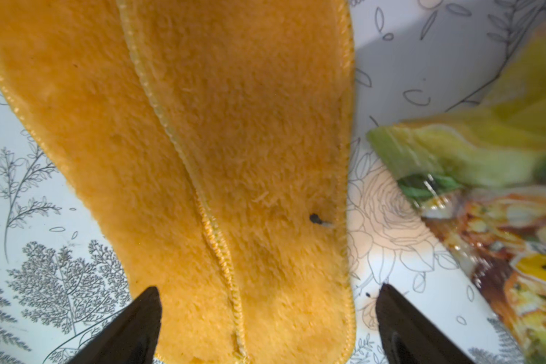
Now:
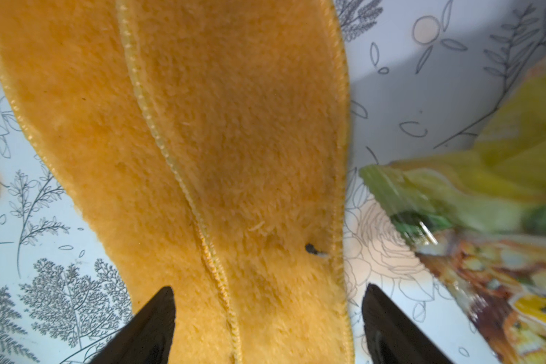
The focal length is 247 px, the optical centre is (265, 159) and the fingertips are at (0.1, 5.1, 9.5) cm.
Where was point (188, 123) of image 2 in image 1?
[189, 89]
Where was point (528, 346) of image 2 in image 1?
[527, 307]
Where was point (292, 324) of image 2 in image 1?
[295, 298]
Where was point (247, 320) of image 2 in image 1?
[250, 293]
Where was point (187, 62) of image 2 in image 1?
[187, 24]
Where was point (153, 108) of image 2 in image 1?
[151, 73]
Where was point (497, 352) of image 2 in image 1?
[497, 314]
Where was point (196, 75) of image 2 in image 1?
[197, 38]
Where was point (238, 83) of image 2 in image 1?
[241, 47]
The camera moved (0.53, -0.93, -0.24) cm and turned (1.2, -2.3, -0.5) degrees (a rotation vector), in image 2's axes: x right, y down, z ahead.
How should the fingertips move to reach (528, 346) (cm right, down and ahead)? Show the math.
In image 1: (527, 307)
Lens distortion: small
Without the rotation = (527, 307) rotated by (-1.2, 2.3, 0.5) degrees = (551, 324)
Parallax in x = 551 - 528 = 23 px
Pixels from centre = 551 - 265 = 286 px
Depth = (focal length * move right - pixels from centre * move ahead) / parallax = (247 * 0.53 - 286 * (-0.24)) / 23 = (130.91 - (-68.64)) / 23 = 199.55 / 23 = 8.7 cm
Right of the camera: about 9.3 cm
Down from the camera: about 6.2 cm
From the fingertips = (right, down, depth) - fingertips = (9.3, 6.2, 8.7) - (0.1, 5.1, 9.5) = (9.2, 1.1, -0.8) cm
Would closing now pinch that exact spot? no
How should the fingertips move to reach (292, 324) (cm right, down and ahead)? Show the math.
In image 1: (295, 298)
Lens distortion: small
Without the rotation = (295, 298) rotated by (-1.2, 2.3, 0.5) degrees = (304, 306)
Parallax in y = 306 - 324 = -18 px
Pixels from centre = 306 - 159 = 147 px
Depth = (focal length * move down - pixels from centre * move ahead) / parallax = (247 * (-0.93) - 147 * (-0.24)) / (-18) = (-229.71 - (-35.28)) / (-18) = -194.43 / (-18) = 10.8 cm
Right of the camera: about 1.1 cm
Down from the camera: about 6.8 cm
From the fingertips = (right, down, depth) - fingertips = (1.1, 6.8, 10.8) - (0.1, 5.1, 9.5) = (1.0, 1.7, 1.3) cm
Would closing now pinch that exact spot? no
